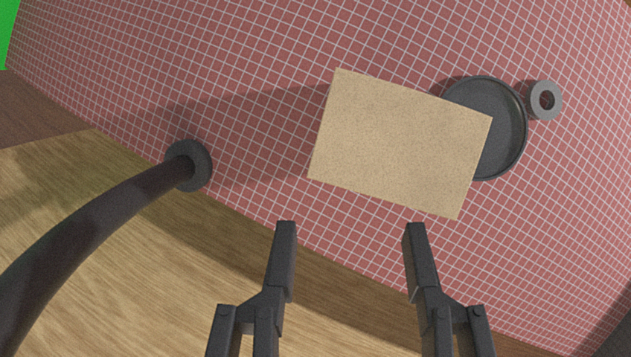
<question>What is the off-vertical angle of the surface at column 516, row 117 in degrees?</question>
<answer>69</answer>
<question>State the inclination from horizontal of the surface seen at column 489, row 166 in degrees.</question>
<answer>19</answer>
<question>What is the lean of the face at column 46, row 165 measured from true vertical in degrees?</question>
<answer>0</answer>
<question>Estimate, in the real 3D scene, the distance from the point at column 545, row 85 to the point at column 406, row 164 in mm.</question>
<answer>352</answer>
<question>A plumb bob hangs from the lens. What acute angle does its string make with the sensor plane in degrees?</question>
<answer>73</answer>
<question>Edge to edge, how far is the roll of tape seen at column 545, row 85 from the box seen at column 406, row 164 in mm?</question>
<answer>164</answer>
